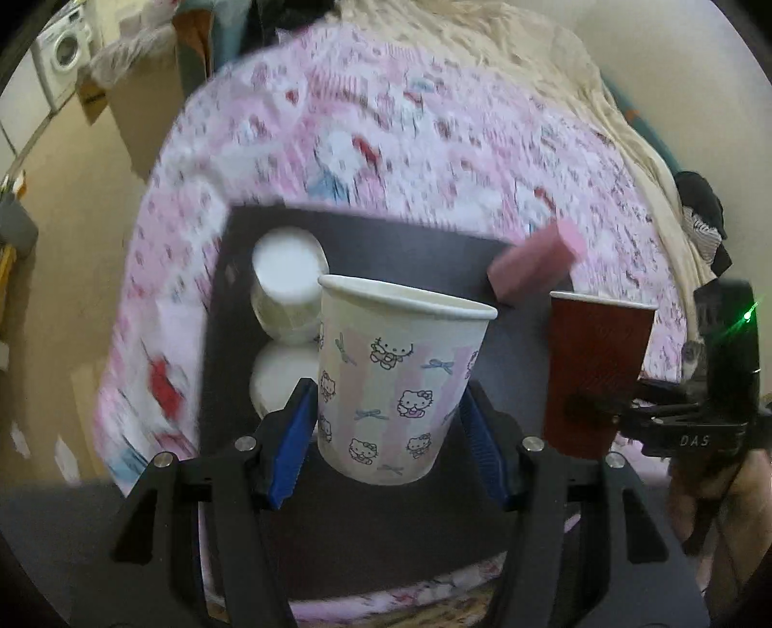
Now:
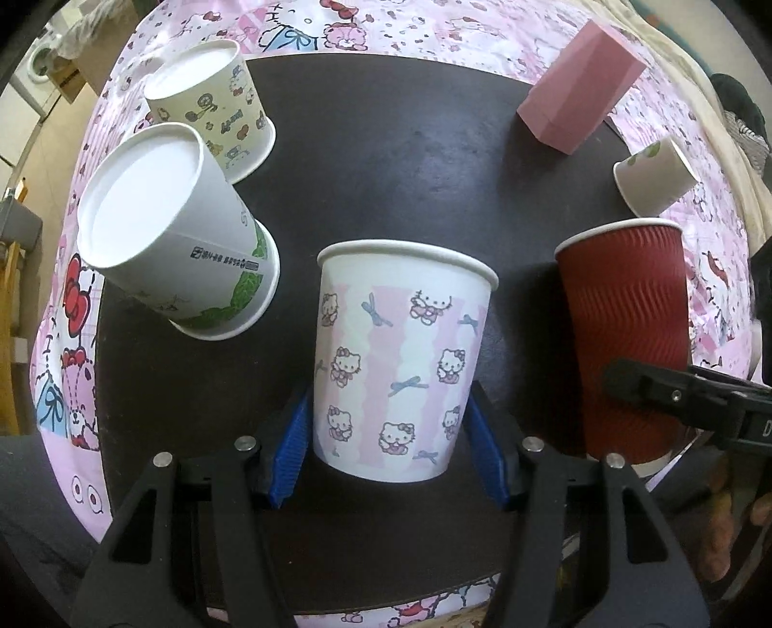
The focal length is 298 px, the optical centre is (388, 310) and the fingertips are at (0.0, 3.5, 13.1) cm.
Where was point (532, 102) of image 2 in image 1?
[498, 273]
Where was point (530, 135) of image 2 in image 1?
[494, 296]
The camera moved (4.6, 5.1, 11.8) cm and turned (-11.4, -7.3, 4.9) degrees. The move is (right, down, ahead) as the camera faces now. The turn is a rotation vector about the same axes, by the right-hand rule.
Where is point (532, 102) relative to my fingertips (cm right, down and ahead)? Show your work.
In image 1: (498, 273)
Lens distortion: too large to triangulate
Depth by eye: about 18.0 cm
Right of the camera: about 12.0 cm
Down from the camera: about -17.2 cm
Offset = (right, down, depth) - fingertips = (12.0, -17.2, 18.0) - (0.0, 3.5, 13.1) = (12.0, -20.7, 4.9) cm
Between the fingers? no
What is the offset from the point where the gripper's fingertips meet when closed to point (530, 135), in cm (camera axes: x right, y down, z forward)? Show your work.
In image 1: (494, 296)
Lens distortion: too large to triangulate
Depth by eye: about 19.7 cm
Right of the camera: about 12.0 cm
Down from the camera: about -14.6 cm
Offset = (right, down, depth) - fingertips = (12.0, -14.6, 19.7) - (0.0, 3.5, 13.1) = (12.0, -18.1, 6.6) cm
Between the fingers? no
